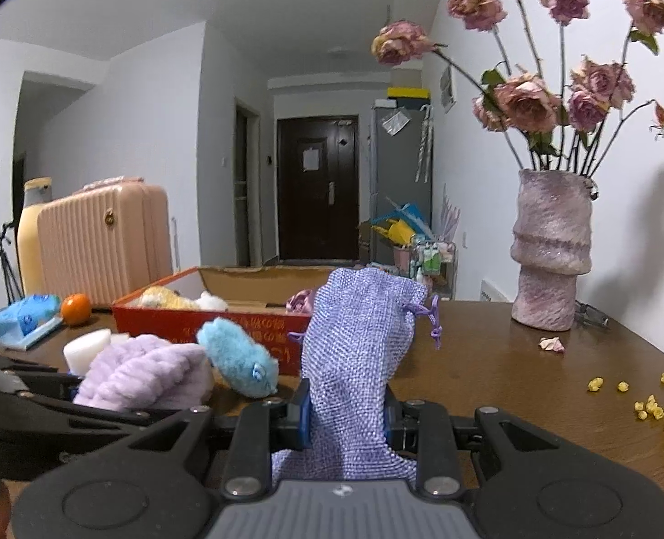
- Tell me if pixel (243, 197) is beyond 5 metres from the camera. Write 1 for yes and 0 for no.
- 0
- Tell me if pixel (166, 457) is beyond 0.04 metres from the camera. Write 1 for yes and 0 for no.
- 1
- Tell me if pixel (328, 59) is beyond 6.4 metres from the camera. Write 1 for yes and 0 for no.
- 0
- Tell me if pixel (329, 52) is beyond 7 metres from the camera. Write 1 for yes and 0 for no.
- 0
- Tell me if pixel (204, 106) is beyond 1.4 metres from the camera. Write 1 for yes and 0 for no.
- 1
- Tell me if pixel (232, 458) is beyond 0.1 metres from the camera. Write 1 for yes and 0 for no.
- 0
- Tell me the distance between the camera and pixel (162, 105). In metres, please.
- ~2.55 metres.
